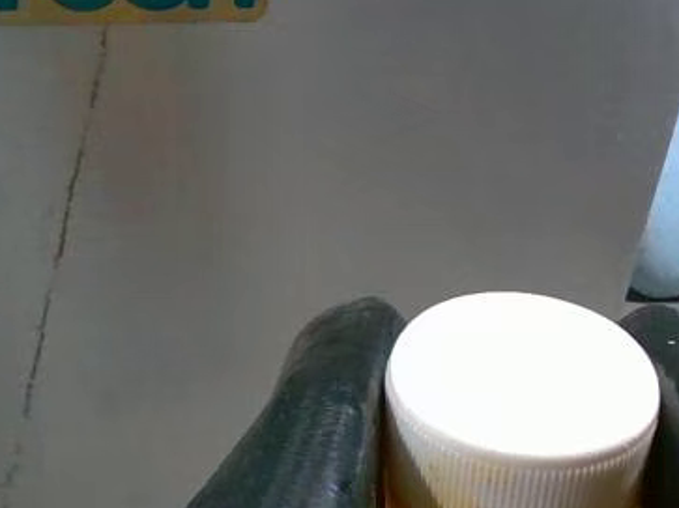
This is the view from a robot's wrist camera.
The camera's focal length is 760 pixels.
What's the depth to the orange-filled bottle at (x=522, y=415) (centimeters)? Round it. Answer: The camera is 7 centimeters from the orange-filled bottle at (x=522, y=415).
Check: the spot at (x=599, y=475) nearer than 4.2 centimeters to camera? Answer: Nope
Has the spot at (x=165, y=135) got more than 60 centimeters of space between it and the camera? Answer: Nope
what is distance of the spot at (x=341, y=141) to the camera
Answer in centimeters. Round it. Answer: Looks like 32 centimeters.
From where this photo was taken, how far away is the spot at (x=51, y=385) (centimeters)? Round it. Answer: About 32 centimeters.
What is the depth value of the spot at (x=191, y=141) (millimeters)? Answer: The spot at (x=191, y=141) sits about 294 millimeters away.
